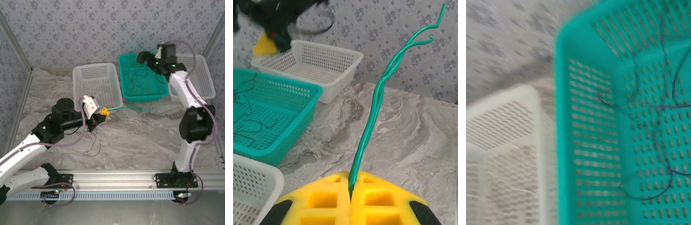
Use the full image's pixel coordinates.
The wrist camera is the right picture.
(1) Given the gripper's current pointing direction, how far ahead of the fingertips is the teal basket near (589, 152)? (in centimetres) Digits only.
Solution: 17.6
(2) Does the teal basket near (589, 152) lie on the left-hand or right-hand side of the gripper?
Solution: right
